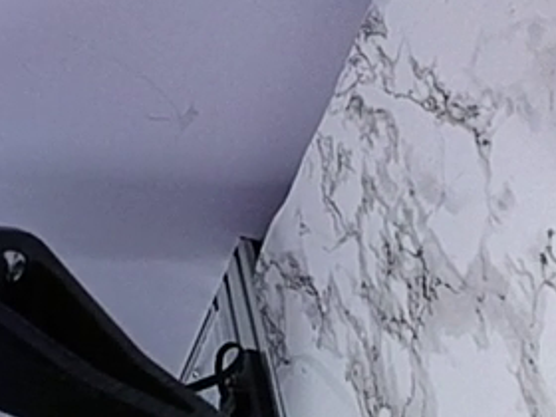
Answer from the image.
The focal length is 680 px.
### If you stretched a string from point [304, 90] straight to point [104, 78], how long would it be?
about 6.1 inches

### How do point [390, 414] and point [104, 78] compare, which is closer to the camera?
point [390, 414]

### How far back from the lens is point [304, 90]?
about 21.1 inches

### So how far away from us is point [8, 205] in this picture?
about 21.2 inches

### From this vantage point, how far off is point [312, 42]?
about 20.3 inches

